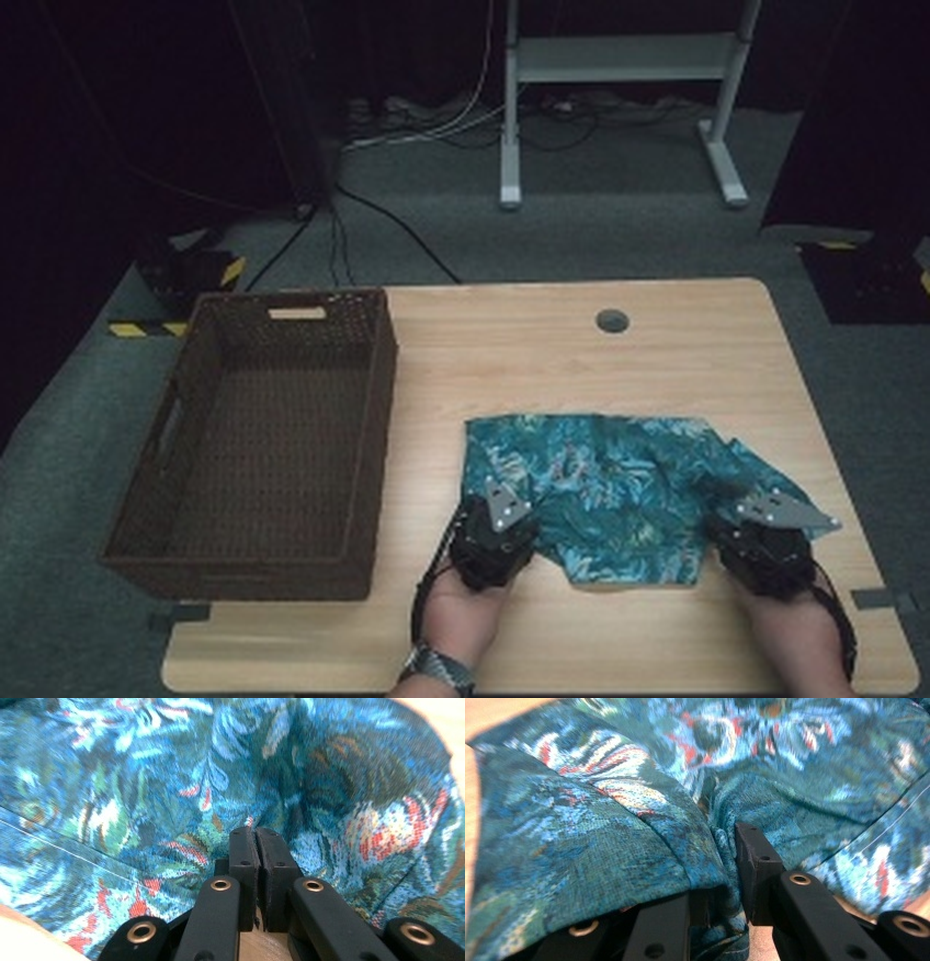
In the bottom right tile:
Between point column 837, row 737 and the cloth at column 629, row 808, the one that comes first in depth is the cloth at column 629, row 808.
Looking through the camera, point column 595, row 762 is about 12 cm away.
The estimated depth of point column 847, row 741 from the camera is 13 cm.
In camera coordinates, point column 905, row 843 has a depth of 10 cm.
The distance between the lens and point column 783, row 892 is 7 cm.
